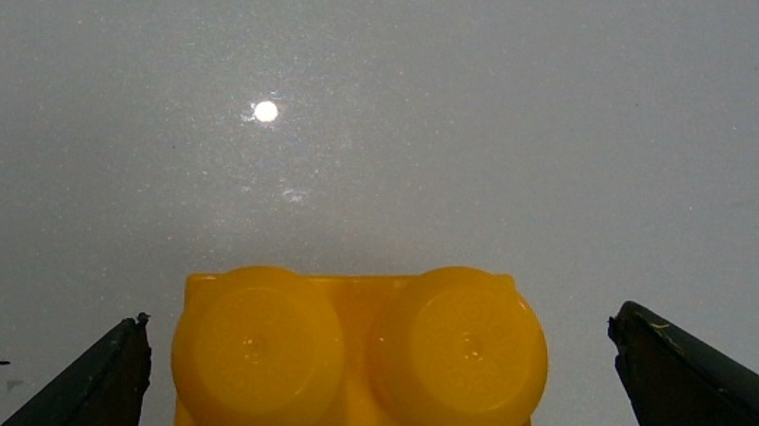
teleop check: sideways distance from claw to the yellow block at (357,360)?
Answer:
0.2 cm to the left
